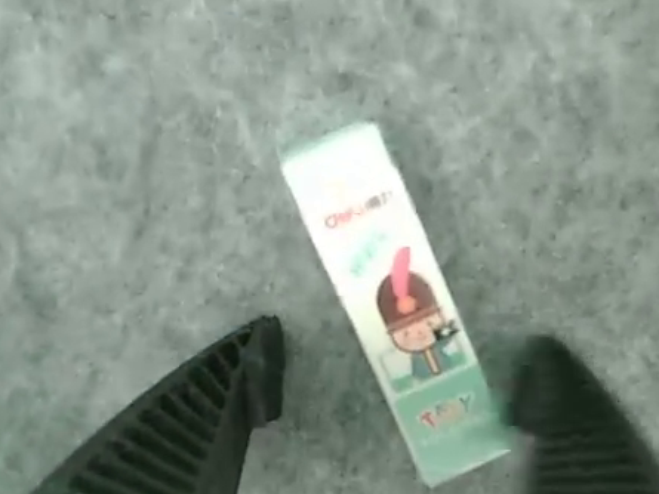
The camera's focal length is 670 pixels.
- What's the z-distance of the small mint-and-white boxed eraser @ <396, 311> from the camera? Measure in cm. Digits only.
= 10.4
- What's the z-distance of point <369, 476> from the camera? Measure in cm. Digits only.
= 12.7
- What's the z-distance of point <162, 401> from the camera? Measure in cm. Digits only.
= 9.9
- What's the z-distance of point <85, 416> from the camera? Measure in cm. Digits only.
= 11.9
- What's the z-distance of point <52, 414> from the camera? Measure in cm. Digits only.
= 11.9
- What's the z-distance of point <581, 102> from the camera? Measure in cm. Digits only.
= 11.4
